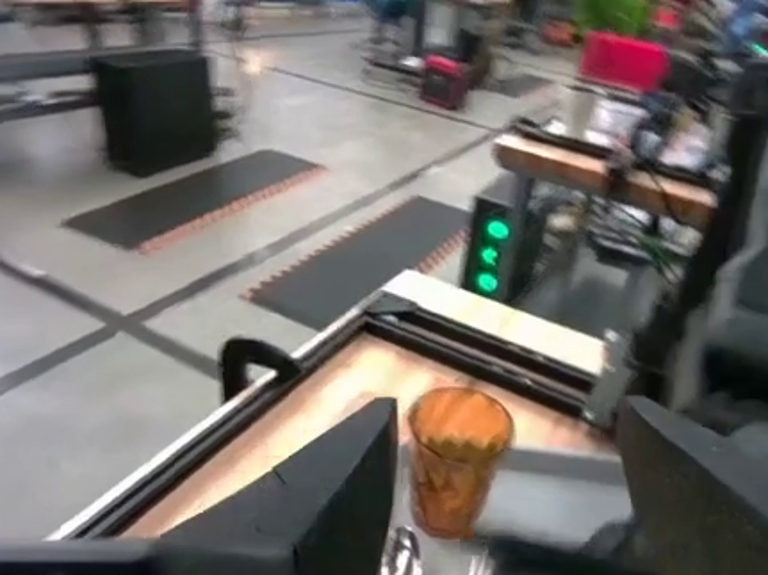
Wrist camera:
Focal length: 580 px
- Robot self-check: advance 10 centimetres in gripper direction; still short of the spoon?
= Yes
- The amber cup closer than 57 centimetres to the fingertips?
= Yes
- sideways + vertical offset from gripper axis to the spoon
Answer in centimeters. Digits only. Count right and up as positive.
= -6.4, -30.7
